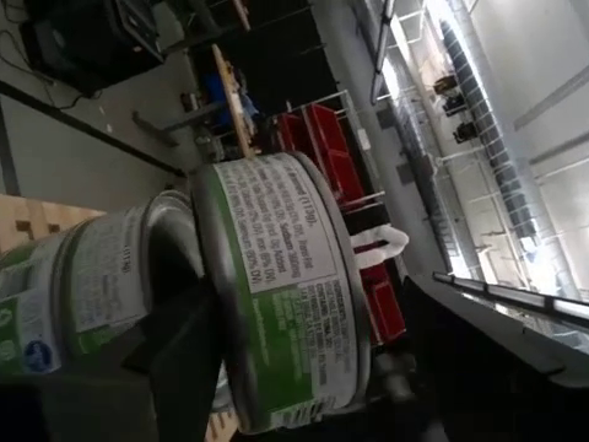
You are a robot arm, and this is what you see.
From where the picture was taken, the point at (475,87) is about 13 feet away.
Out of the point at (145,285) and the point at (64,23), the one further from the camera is the point at (64,23).
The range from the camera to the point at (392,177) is 16 feet.
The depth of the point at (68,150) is 7 feet.
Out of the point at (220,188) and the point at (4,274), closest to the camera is the point at (220,188).
